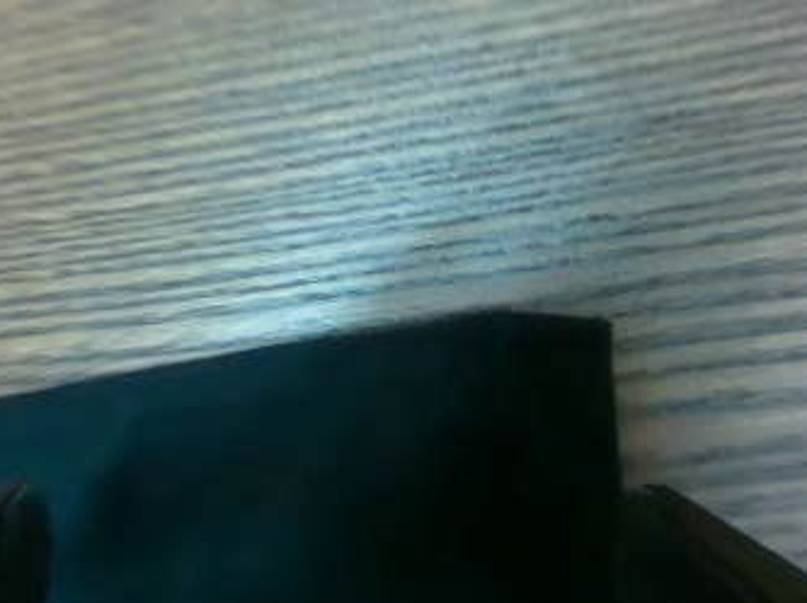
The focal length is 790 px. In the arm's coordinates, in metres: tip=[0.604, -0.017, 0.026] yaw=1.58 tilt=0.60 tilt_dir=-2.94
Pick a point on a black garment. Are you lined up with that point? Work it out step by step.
Black garment: at (333, 497)
Spot straight below the gripper: (352, 492)
Offset right in the image ≈ -0.003 m
Offset up in the image ≈ -0.001 m
Image right, in the arm's axes = (cos(yaw), sin(yaw)) = (cos(1.58), sin(1.58)) = (-0.009, 1.000)
Image up, in the arm's axes = (-sin(yaw), cos(yaw)) = (-1.000, -0.009)
Move = offset right · image right + offset up · image up = -0.003 · (-0.009, 1.000) + (-0.001) · (-1.000, -0.009) = (0.001, -0.003) m
New position = tip + move = (0.604, -0.017) + (0.001, -0.003) = (0.605, -0.020) m
Distance to move = √(0.001² + (-0.003)²) = 0.003 m
Lined up (within 0.02 m)? 0.003 < 0.02, so yes
